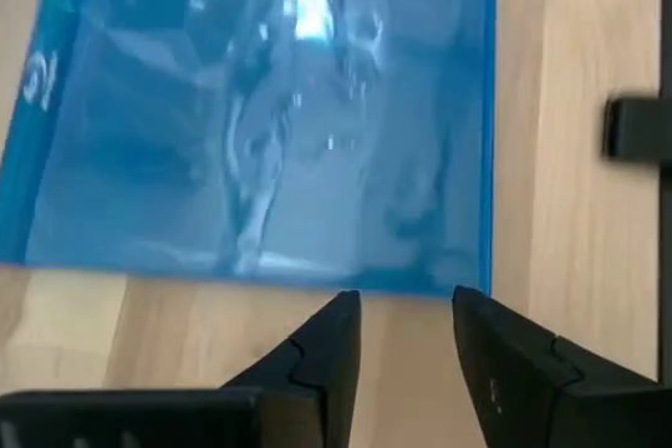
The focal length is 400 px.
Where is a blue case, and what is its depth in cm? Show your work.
Position in the image: (252, 137)
Edge pixels: (7, 138), (492, 147)
Apparent span = √((492 − 7)² + (147 − 138)²) = 485 px
Real span ≈ 17.1 cm
Depth = focal length × real span ÷ apparent span = 400 × 17.1 ÷ 485 = 14.1 cm
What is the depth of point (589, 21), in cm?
15.4
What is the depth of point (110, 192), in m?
0.14
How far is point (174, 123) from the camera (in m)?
0.14
